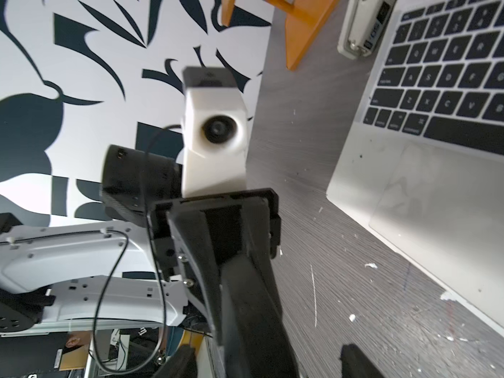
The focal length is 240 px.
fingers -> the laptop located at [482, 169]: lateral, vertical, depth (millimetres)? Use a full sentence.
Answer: To bring the fingertips to the laptop located at [482, 169], the gripper must move 148 mm to the right, 40 mm up and 105 mm forward.
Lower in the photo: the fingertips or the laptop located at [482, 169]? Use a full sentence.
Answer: The fingertips are lower in the photo.
